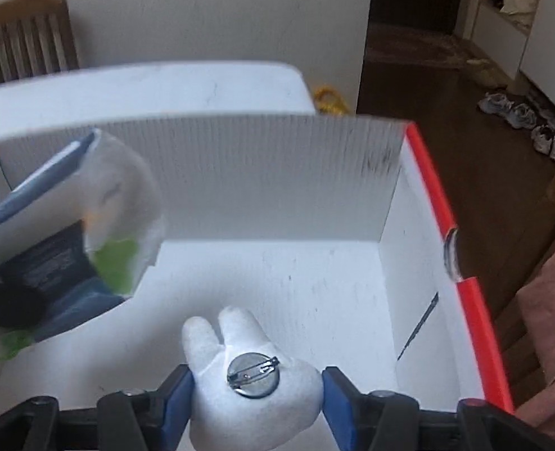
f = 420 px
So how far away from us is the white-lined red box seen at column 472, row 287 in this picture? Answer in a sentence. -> Measured from the camera, the white-lined red box seen at column 472, row 287 is 15.9 centimetres away.
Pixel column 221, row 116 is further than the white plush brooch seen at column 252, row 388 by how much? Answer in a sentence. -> Pixel column 221, row 116 sits deeper in the scene than the white plush brooch seen at column 252, row 388, by 11.7 centimetres.
